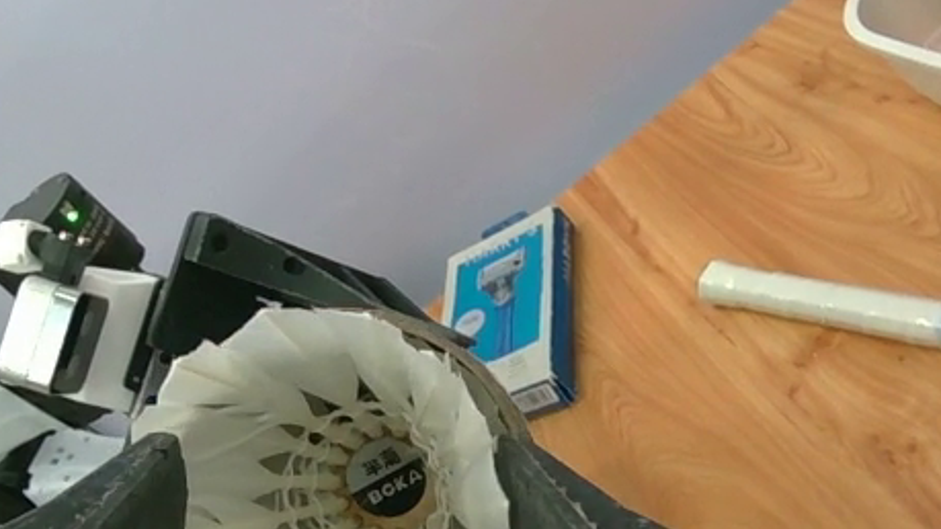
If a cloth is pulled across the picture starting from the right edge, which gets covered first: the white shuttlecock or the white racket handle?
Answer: The white racket handle
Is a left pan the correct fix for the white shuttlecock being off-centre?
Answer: Yes
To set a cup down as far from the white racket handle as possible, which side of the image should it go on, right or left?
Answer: Left
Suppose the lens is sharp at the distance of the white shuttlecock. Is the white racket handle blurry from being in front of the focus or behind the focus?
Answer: Behind the focus
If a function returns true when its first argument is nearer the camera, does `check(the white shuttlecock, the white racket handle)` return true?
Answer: Yes
